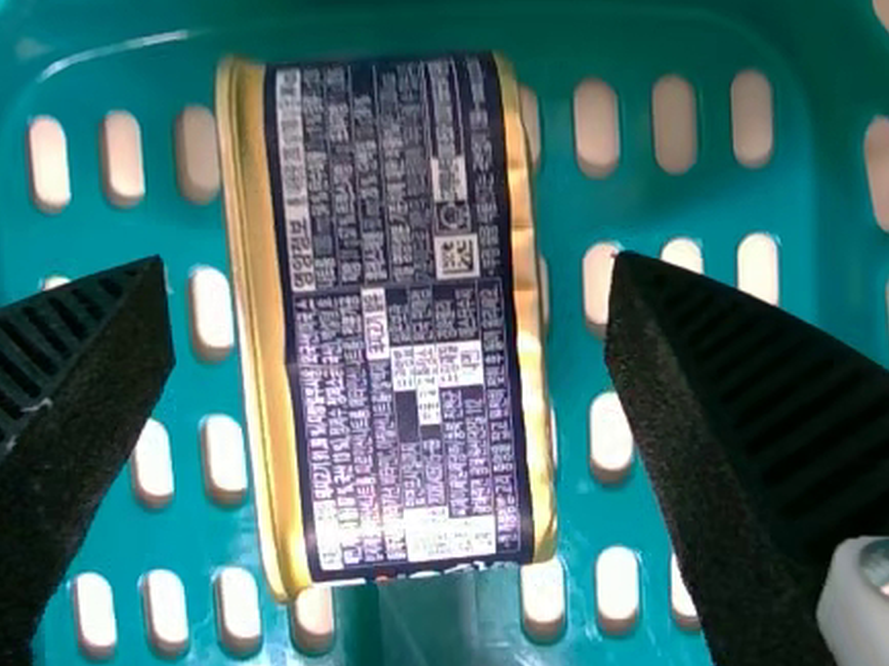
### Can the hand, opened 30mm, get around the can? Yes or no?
no

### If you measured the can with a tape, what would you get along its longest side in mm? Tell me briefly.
Looks like 91mm.

